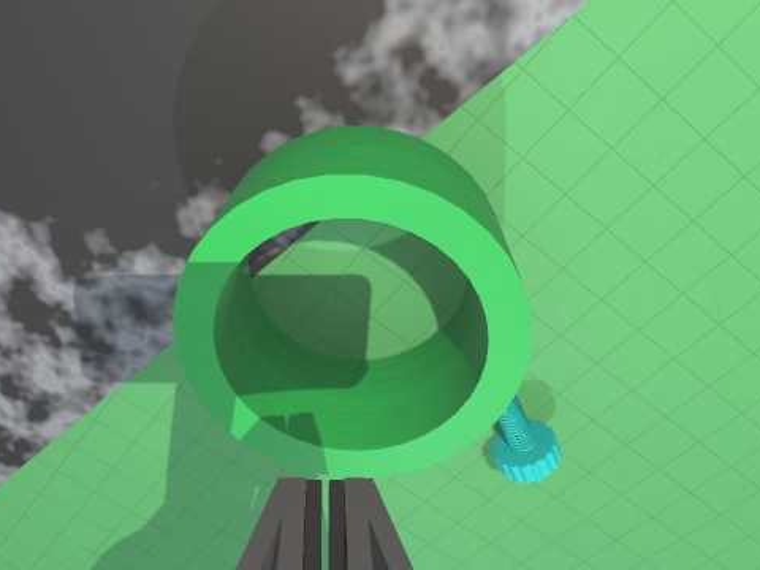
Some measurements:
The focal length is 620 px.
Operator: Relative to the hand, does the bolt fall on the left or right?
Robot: right
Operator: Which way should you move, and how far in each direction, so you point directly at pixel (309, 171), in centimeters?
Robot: left: 0 cm, then up: 4 cm
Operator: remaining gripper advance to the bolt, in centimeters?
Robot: approximately 11 cm
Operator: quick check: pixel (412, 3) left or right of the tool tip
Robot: right
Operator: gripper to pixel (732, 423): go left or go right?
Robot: right
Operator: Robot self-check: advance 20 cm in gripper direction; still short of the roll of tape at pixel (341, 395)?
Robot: no
